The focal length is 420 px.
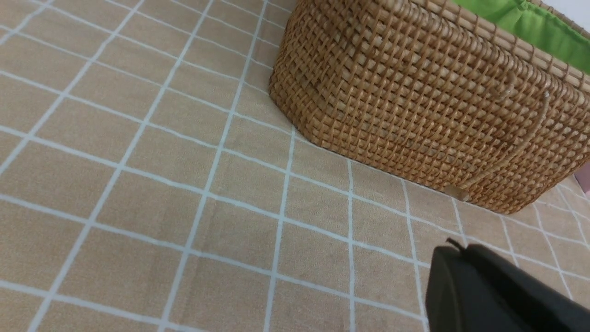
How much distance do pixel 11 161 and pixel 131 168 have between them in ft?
0.179

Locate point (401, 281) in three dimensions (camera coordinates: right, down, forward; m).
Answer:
(0.065, 0.069, 0.261)

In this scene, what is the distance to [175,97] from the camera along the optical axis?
0.926 ft

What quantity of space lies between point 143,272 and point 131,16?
0.216 meters

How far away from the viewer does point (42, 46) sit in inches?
10.26

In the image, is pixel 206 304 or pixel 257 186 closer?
pixel 206 304

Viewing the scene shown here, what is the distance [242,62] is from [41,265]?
0.725ft

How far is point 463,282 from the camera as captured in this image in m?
0.095

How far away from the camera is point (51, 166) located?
0.690 ft

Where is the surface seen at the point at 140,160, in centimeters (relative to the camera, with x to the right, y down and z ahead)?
(-8.9, -0.6, 23.6)

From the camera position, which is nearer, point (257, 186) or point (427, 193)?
point (257, 186)

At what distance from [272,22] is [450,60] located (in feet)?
0.704

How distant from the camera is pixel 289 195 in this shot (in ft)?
0.877

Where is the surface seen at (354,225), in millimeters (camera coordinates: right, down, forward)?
(37, 36, 276)

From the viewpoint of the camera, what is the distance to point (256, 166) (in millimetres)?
272

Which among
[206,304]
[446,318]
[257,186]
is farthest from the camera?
[257,186]

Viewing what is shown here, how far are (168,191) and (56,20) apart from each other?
0.507 feet

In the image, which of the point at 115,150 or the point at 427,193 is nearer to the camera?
the point at 115,150

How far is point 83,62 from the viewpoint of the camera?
0.877ft

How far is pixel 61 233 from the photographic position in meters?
0.190

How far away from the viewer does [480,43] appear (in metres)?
0.250

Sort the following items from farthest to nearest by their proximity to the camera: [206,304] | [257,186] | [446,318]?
[257,186], [206,304], [446,318]

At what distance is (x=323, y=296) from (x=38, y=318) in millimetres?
133
